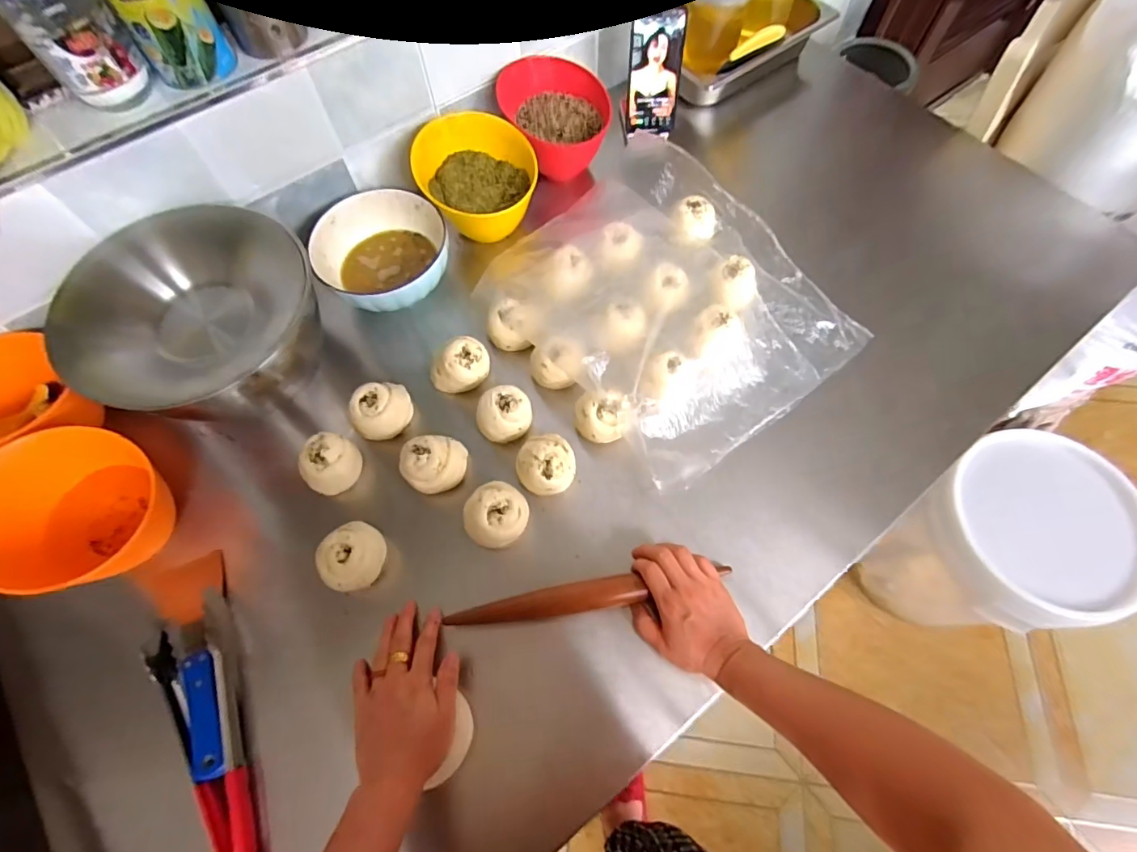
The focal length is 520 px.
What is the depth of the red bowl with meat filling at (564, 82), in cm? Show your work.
Opposite edges: (514, 60), (585, 170)
True size ≈ 19.6 cm
Apparent size = sqrt((585 - 514)^2 + (170 - 60)^2) = 131 px
Depth = focal length * true size / apparent size = 520 * 19.6 / 131 = 77.8 cm
